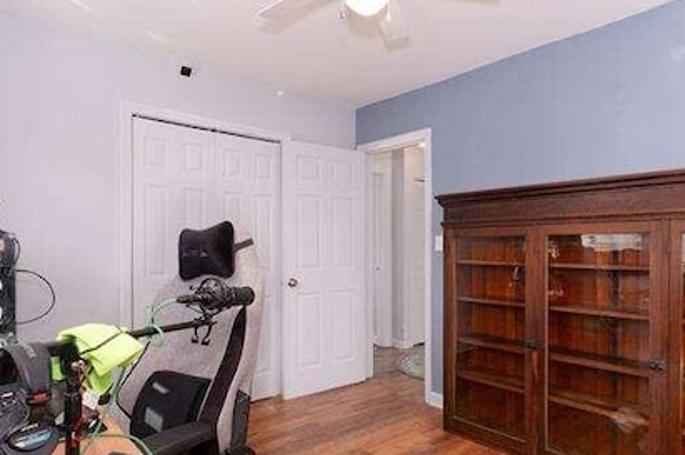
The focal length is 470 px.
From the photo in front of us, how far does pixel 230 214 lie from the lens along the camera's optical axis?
376 centimetres

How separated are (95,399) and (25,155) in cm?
207

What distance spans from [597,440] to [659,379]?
0.55 m

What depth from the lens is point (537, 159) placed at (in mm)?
2933

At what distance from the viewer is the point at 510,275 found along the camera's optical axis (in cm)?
281

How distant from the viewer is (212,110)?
368 centimetres

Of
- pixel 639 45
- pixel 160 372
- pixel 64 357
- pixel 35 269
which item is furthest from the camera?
pixel 35 269

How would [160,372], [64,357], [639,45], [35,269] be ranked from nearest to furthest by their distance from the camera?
[64,357]
[160,372]
[639,45]
[35,269]

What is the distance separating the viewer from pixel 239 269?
1966mm

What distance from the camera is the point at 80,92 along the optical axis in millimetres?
3203

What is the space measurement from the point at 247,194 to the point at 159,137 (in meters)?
0.72

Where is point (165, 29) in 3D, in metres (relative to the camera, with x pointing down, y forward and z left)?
(-1.18, 3.06, 1.02)

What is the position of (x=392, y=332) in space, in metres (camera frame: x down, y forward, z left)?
(1.29, 5.61, -0.64)

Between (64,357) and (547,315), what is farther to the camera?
(547,315)

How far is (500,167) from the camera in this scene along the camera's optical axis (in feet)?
10.4

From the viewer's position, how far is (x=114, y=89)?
3.31 meters

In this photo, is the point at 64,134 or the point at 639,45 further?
the point at 64,134

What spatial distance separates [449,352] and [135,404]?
1.87 metres

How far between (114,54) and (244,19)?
1008 mm

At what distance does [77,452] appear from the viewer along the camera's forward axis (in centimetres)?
109

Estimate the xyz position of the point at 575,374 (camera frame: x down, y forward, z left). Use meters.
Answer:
(0.83, 2.43, -1.32)

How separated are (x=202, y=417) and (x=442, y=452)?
5.49 ft
